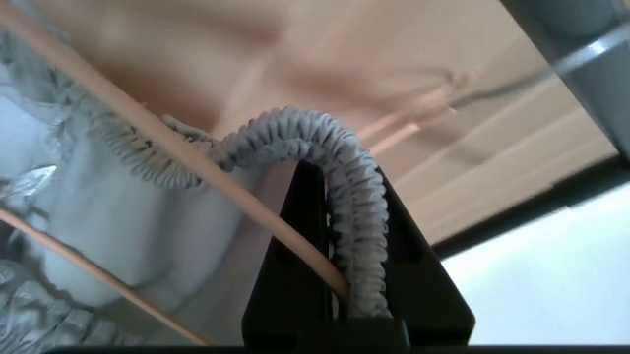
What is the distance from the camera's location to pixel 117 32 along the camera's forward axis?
27.5 centimetres
